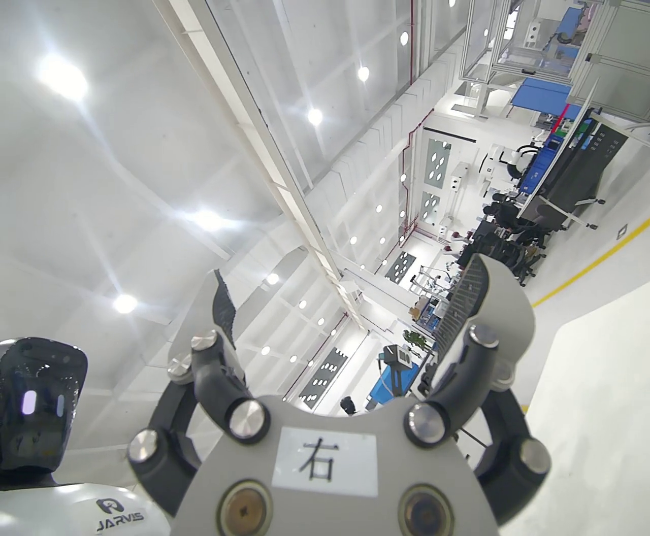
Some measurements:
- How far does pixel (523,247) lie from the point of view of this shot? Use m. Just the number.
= 4.19
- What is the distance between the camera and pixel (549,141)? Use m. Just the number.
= 2.31
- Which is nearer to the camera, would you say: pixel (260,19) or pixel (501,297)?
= pixel (501,297)
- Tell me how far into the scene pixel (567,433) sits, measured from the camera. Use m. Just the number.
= 0.37
